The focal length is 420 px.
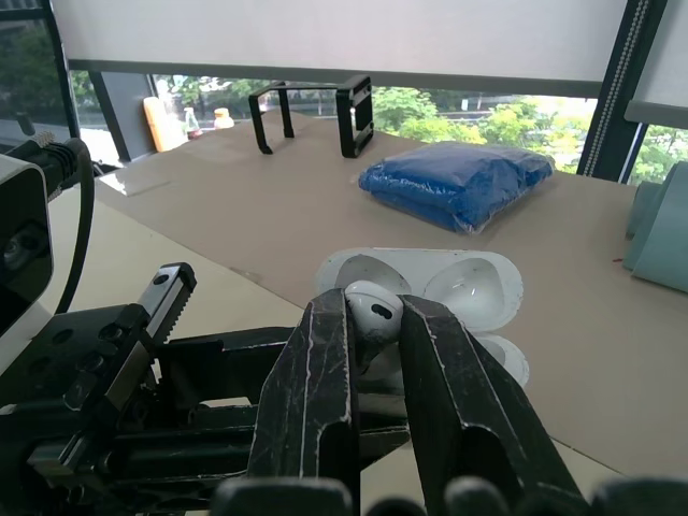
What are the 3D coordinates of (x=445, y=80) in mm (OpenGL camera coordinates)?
(181, 345, -795)

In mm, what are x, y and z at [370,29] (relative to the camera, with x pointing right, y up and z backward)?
(38, 451, -810)

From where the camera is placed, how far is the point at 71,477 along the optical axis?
97 millimetres

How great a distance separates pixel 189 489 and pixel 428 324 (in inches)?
2.98

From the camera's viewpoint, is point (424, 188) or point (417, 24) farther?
point (417, 24)

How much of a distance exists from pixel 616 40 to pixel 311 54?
0.566 m

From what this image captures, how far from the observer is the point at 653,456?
22.6 centimetres

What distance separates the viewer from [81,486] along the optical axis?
0.331 feet

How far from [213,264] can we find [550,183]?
1.305 ft

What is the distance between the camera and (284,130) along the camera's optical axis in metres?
0.645

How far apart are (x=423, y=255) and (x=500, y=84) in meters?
0.762

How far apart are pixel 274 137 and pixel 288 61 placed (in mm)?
363

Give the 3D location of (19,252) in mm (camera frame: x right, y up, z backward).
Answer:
(-91, 3, -114)

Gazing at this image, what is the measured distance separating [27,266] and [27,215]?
15 millimetres

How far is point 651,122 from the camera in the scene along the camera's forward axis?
24.06 inches

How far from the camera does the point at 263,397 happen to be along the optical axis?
0.064 m

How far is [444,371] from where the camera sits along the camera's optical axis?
6.6cm

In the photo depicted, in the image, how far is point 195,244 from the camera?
1.356 feet

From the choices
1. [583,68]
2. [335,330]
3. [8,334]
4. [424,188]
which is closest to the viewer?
[335,330]

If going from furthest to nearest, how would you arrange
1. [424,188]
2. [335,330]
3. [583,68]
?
[583,68]
[424,188]
[335,330]

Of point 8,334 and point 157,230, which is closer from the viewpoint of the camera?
point 8,334

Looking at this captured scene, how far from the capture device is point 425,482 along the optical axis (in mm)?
71

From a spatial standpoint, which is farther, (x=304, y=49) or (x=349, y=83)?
(x=304, y=49)
